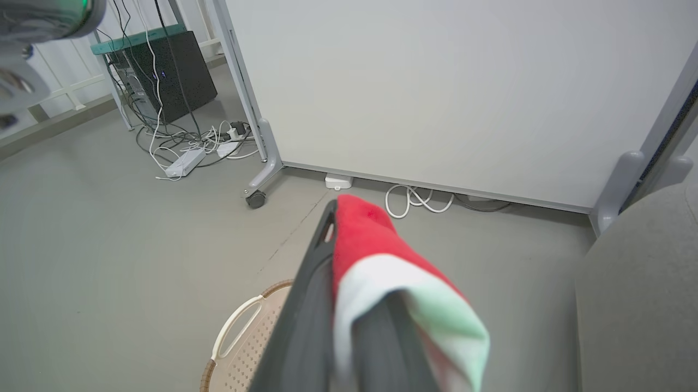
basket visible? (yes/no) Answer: yes
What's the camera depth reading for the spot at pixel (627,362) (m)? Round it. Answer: Roughly 0.25 metres.
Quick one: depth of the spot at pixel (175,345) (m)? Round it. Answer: The spot at pixel (175,345) sits about 0.56 metres away.
